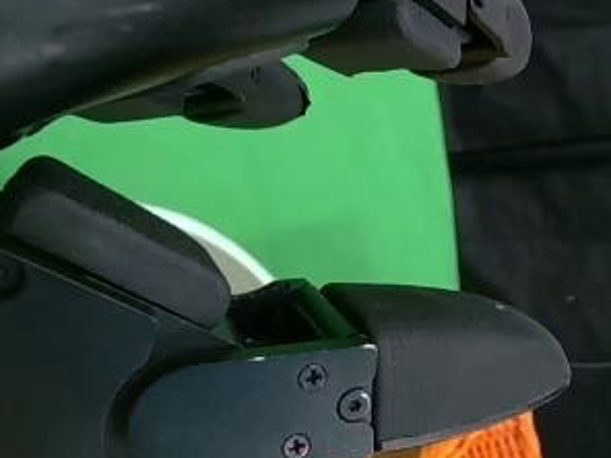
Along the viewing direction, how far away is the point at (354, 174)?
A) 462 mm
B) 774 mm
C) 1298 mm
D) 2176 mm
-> A)
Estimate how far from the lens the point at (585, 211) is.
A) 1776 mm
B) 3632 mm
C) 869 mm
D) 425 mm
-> C)
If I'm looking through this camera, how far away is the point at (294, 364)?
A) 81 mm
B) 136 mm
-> A)
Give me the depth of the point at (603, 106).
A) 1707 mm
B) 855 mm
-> B)
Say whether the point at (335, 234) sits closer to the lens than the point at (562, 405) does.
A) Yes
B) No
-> A)
